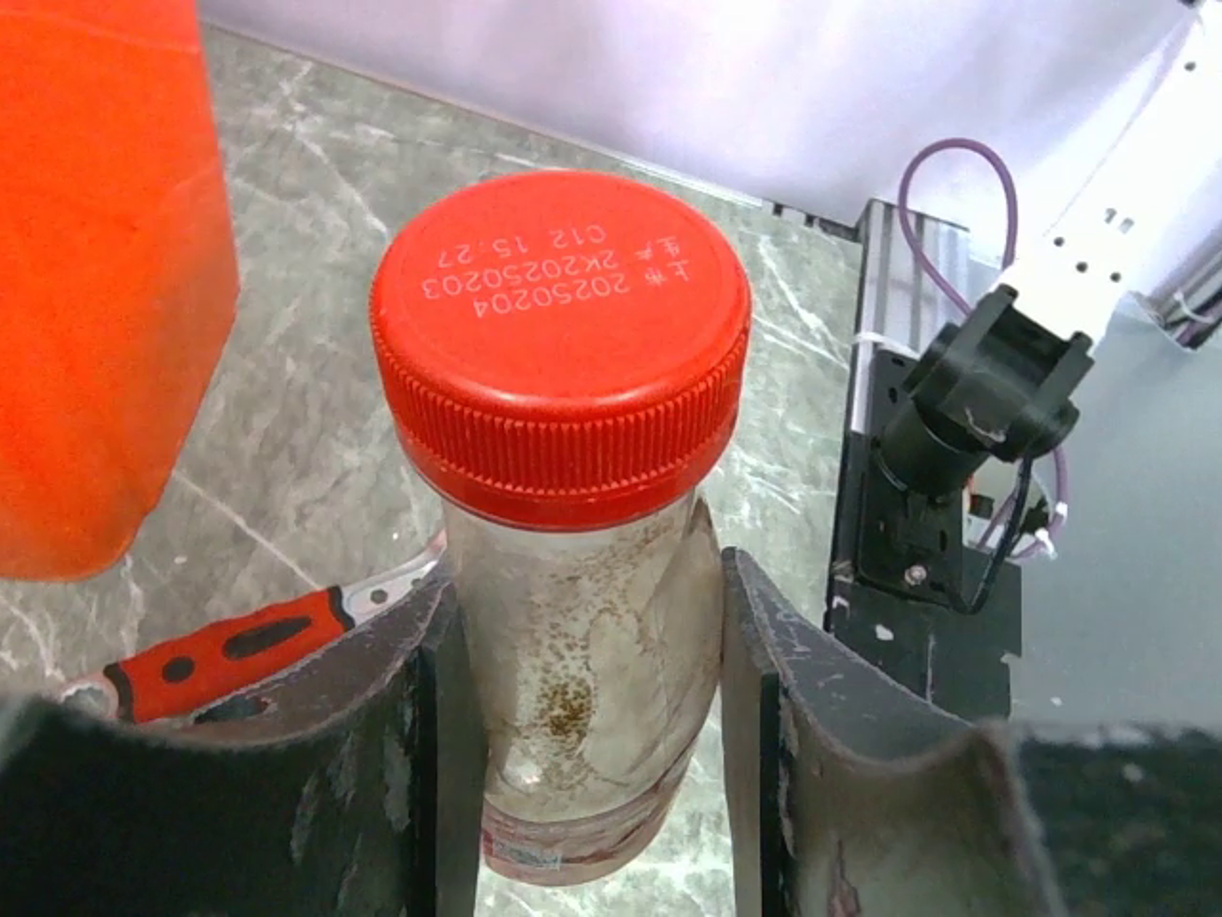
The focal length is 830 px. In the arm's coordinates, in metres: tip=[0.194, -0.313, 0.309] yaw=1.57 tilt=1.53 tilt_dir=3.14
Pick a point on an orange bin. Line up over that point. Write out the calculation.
Orange bin: pixel (42, 262)
Going straight down, the gripper lands at: (511, 871)
Gap right in the image: about -0.194 m
Gap up in the image: about 0.150 m
Image right, in the arm's axes = (cos(yaw), sin(yaw)) = (cos(1.57), sin(1.57)) = (0.001, 1.000)
Image up, in the arm's axes = (-sin(yaw), cos(yaw)) = (-1.000, 0.001)
Move = gap right * image right + gap up * image up = -0.194 * (0.001, 1.000) + 0.150 * (-1.000, 0.001) = (-0.150, -0.194) m
New position = tip + move = (0.194, -0.313) + (-0.150, -0.194) = (0.044, -0.507) m
Distance to move = sqrt((-0.150)^2 + (-0.194)^2) = 0.245 m
Lined up before the move (within 0.02 m)? 0.245 >= 0.02, so no
